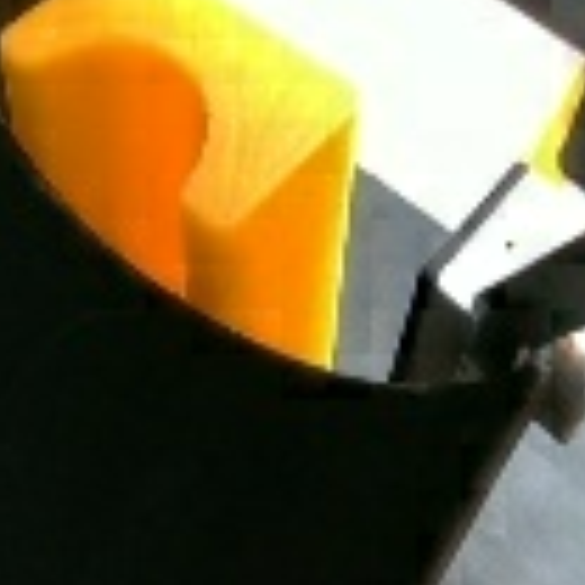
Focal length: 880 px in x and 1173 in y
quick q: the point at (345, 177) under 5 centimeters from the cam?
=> no
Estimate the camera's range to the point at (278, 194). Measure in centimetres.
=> 11.6 centimeters
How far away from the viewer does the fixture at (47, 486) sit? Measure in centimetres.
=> 11.5 centimeters
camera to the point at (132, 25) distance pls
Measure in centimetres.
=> 13.4 centimeters
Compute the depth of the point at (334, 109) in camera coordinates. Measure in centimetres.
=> 12.3 centimeters
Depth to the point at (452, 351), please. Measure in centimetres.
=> 11.2 centimeters
